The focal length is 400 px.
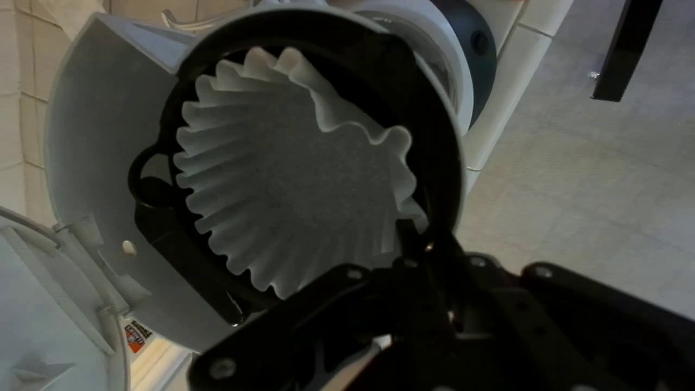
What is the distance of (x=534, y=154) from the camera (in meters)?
1.395

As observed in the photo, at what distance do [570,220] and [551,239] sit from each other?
10.0cm

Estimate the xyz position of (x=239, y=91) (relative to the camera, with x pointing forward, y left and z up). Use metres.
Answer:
(0.187, 0.052, 0.050)

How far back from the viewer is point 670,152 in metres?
1.306

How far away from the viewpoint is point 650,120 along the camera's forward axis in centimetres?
128.1

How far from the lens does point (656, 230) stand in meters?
1.413

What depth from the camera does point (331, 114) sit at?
160 mm

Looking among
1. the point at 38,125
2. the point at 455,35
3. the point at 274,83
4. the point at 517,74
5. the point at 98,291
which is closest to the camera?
the point at 274,83

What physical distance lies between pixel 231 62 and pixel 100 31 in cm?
7.9

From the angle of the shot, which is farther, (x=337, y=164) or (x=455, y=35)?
(x=455, y=35)

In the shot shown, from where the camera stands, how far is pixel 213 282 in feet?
0.735

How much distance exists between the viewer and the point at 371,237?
22.6 cm

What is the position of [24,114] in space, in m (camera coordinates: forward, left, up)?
(0.581, 0.473, 0.121)

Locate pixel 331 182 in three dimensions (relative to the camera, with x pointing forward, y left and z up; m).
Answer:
(0.234, 0.011, 0.009)

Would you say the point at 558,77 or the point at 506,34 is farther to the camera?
the point at 558,77

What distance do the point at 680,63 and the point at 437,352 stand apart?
1.553 meters

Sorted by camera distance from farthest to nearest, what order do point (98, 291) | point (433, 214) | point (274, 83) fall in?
point (98, 291), point (274, 83), point (433, 214)

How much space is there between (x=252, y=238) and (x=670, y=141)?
153.8 centimetres

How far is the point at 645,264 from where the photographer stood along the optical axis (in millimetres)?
1471

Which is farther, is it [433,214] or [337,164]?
[337,164]

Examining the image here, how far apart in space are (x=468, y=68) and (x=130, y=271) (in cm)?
33.6

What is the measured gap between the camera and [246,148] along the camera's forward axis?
0.221 meters

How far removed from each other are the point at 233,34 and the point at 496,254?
5.185 ft
